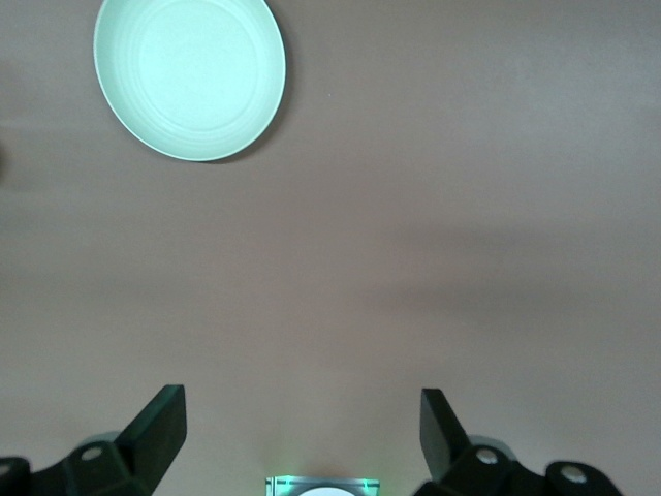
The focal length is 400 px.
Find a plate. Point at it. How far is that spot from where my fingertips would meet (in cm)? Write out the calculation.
Where the fingertips would meet: at (306, 395), depth: about 16.4 cm
Plate: at (191, 71), depth: about 49.9 cm
Forward = object depth - fingertip depth = 49.9 - 16.4 = 33.5 cm
Right of the fingertips: about -16.7 cm
Down from the fingertips: about -28.3 cm
Straight-line distance = sqrt(forward^2 + right^2 + down^2) = sqrt(33.5^2 + (-16.7)^2 + (-28.3)^2) = 46.9 cm
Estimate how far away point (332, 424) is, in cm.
63.9
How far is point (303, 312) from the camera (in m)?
0.591
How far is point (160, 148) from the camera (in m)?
0.510
